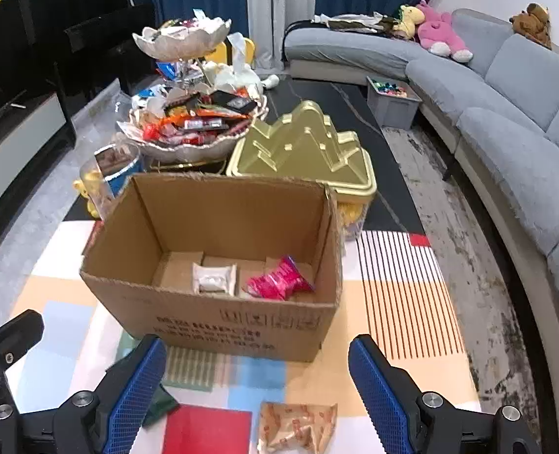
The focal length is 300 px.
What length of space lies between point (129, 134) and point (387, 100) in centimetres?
145.1

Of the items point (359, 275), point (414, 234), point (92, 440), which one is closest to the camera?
point (92, 440)

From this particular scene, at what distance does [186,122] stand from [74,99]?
1.744 meters

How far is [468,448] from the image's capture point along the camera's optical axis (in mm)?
61

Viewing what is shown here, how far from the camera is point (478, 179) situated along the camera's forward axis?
3.268 ft

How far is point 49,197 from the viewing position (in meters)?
1.187

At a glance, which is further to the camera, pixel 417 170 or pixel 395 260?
pixel 417 170

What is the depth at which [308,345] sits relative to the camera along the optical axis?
282 millimetres

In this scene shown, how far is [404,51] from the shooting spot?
156.6cm

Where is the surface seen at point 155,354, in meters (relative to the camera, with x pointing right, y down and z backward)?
(-0.047, 0.048, -0.100)

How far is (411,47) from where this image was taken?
163.4cm

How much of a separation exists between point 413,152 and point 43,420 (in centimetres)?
165.7

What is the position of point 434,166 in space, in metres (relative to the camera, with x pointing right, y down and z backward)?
(0.789, -0.320, -1.375)

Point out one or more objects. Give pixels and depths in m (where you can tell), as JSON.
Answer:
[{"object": "dark green packet", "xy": [160, 403], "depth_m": 0.281}, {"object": "grey sofa", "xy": [547, 138]}, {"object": "pink packet", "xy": [278, 286], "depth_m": 0.357}, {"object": "white packet", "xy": [214, 280], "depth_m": 0.372}, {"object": "gold lidded tin", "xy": [302, 153], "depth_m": 0.388}, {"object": "open cardboard box", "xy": [214, 315], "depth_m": 0.246}]

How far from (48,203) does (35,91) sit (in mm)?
796

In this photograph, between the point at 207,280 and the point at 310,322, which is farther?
the point at 207,280

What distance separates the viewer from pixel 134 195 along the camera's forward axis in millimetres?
337

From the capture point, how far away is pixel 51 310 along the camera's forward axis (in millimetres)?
357
